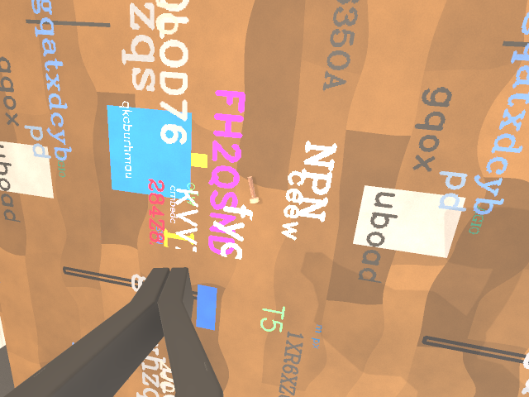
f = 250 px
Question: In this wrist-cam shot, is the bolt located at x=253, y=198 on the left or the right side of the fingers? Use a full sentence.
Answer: From the hand's current position, the bolt located at x=253, y=198 is to the right.

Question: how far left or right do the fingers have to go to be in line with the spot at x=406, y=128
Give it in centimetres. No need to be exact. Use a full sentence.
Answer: Measured left/right from the fingertips, the spot at x=406, y=128 sits 15 cm right.

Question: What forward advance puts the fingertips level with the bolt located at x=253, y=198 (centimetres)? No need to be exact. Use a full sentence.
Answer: The forward offset of the bolt located at x=253, y=198 from the gripper's fingertips along the approach axis is 10 cm.

